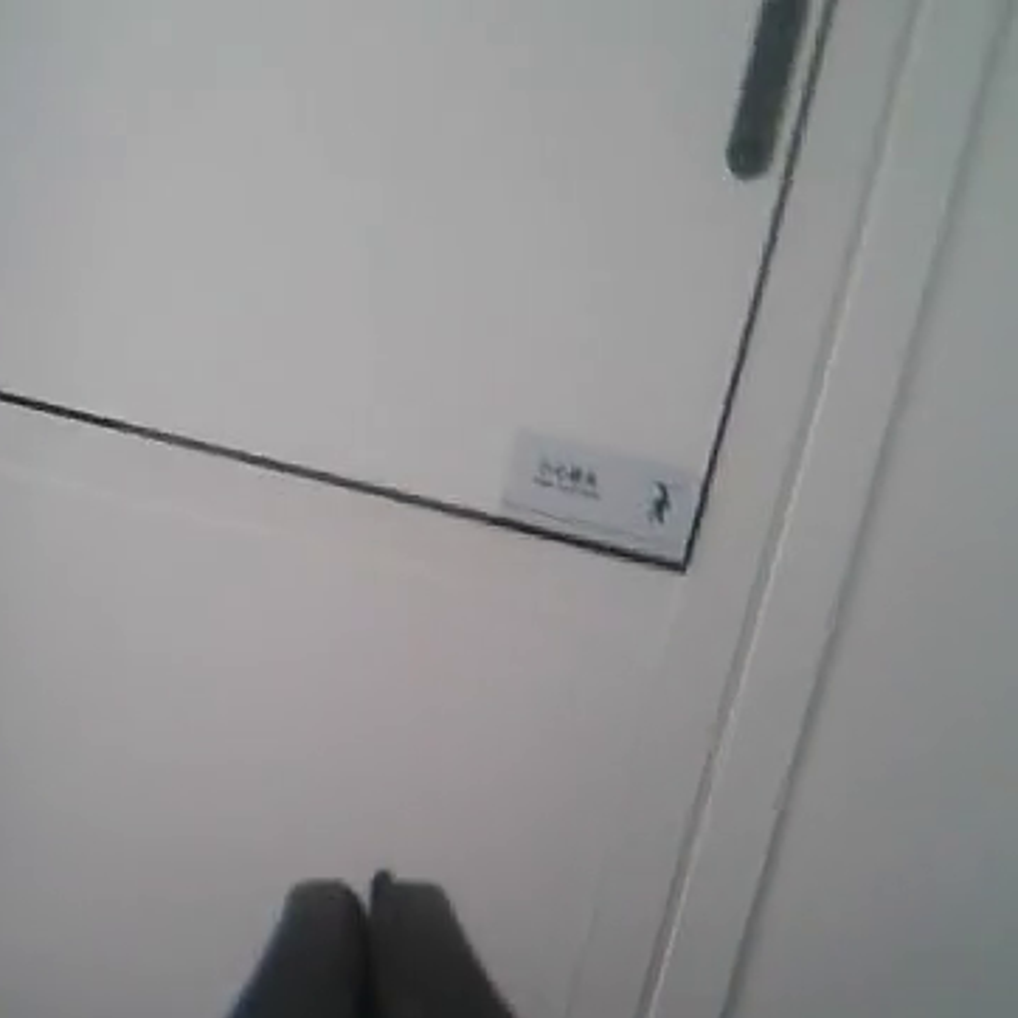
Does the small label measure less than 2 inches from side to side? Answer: no
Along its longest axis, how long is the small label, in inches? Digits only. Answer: 6.1
